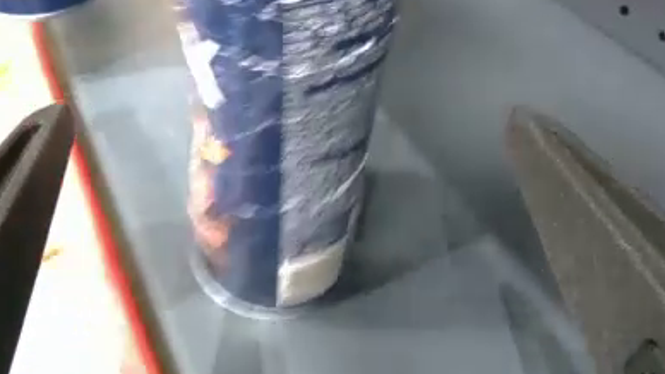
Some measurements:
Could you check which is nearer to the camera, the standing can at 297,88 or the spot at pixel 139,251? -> The standing can at 297,88.
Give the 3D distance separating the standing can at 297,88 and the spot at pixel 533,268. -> 0.157 m.
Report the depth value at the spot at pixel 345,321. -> 0.228 m.
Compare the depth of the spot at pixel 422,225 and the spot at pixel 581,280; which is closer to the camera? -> The spot at pixel 581,280.
